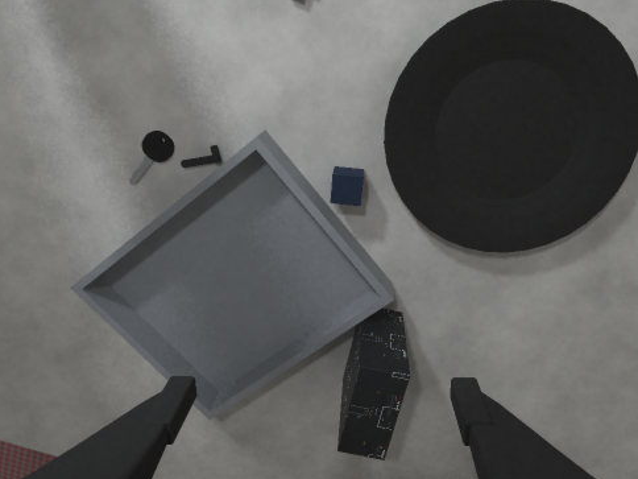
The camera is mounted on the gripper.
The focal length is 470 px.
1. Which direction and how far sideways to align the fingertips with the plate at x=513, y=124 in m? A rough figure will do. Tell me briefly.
0.14 metres to the right or so.
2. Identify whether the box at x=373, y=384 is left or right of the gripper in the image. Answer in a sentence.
The answer is right.
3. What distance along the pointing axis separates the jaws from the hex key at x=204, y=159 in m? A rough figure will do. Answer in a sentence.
It's 0.28 metres.
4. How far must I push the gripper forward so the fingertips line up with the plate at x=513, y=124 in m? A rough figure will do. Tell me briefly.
0.28 metres.
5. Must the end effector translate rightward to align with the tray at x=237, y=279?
no
